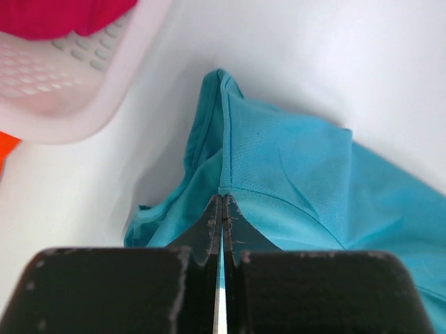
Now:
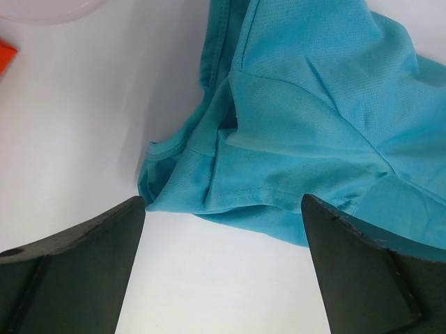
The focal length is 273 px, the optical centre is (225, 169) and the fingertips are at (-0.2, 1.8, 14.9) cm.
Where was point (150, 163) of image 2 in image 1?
[136, 223]
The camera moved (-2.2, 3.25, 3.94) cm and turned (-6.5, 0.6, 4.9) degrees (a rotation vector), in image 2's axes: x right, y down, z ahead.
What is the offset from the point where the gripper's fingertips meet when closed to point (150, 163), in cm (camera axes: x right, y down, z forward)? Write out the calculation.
Same point in image 1: (136, 223)
Lens distortion: small
Without the rotation = (136, 223) rotated by (6.5, -0.6, -4.9) degrees = (138, 199)
Disparity in y = 199 - 163 = 36 px
Pixels from centre = 199 - 169 = 30 px
Depth = (focal length * move down - pixels from centre * move ahead) / disparity = (273 * 3.25 - 30 * 3.94) / 36 = (887.25 - 118.2) / 36 = 769.05 / 36 = 21.4 cm
Right of the camera = (x - centre x) * depth / focal length = (150 - 225) * 21.4 / 273 = -5.9 cm
Down from the camera = (y - centre y) * depth / focal length = (163 - 169) * 21.4 / 273 = -0.5 cm
Offset = (right, down, depth) - fingertips = (-5.9, -0.5, 21.4) - (-0.2, 1.8, 14.9) = (-5.7, -2.3, 6.5) cm
Would closing now pinch that exact spot? no
